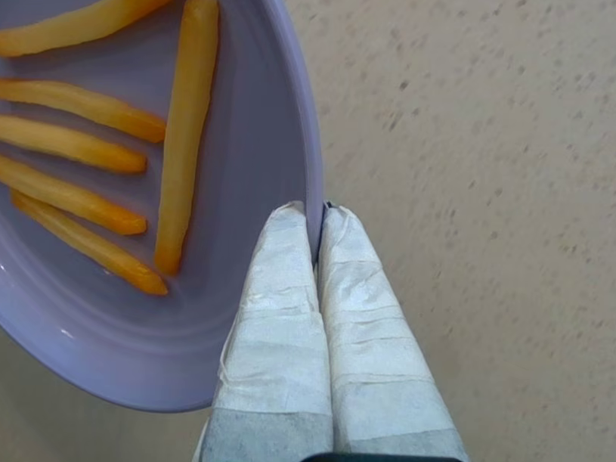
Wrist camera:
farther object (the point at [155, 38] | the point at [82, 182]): point at [82, 182]
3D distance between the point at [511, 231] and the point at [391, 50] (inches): 4.0
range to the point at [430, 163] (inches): 8.9
